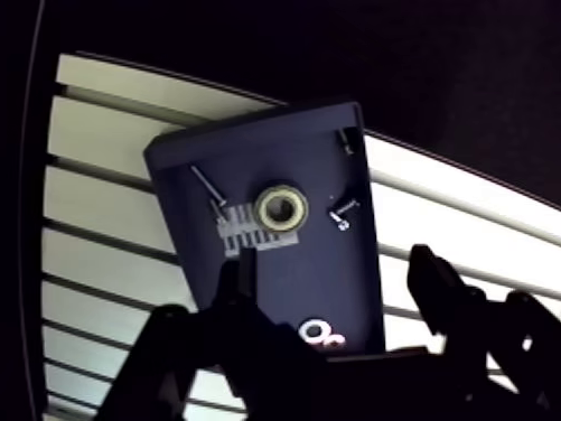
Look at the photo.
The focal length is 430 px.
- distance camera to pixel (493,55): 106 centimeters.
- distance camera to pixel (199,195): 27 centimeters.
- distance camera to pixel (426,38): 105 centimeters.
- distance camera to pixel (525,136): 115 centimeters.
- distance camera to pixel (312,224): 29 centimeters.
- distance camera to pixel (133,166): 27 centimeters.
